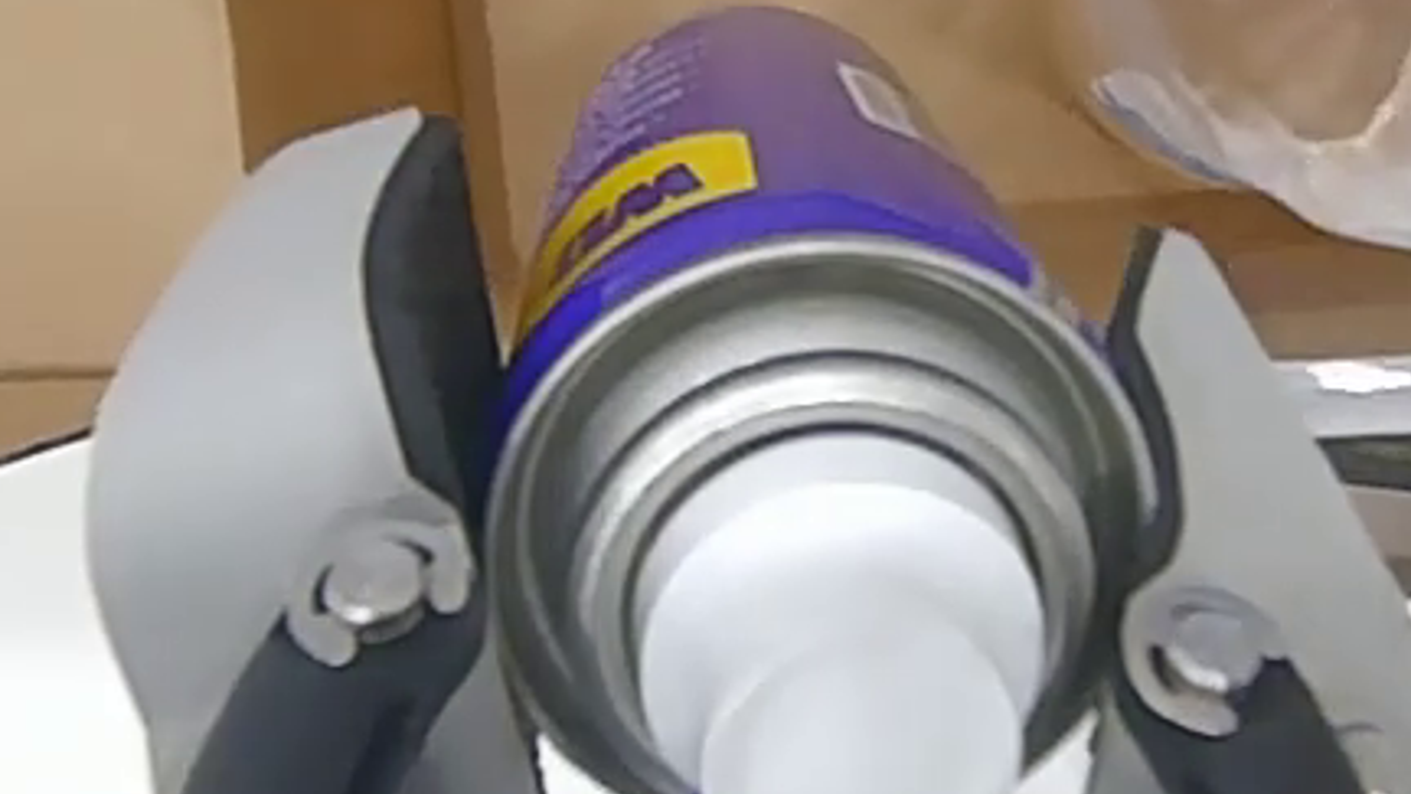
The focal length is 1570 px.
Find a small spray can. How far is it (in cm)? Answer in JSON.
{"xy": [814, 514], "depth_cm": 9.5}
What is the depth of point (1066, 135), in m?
0.265
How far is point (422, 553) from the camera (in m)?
0.099
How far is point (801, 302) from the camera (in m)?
0.105
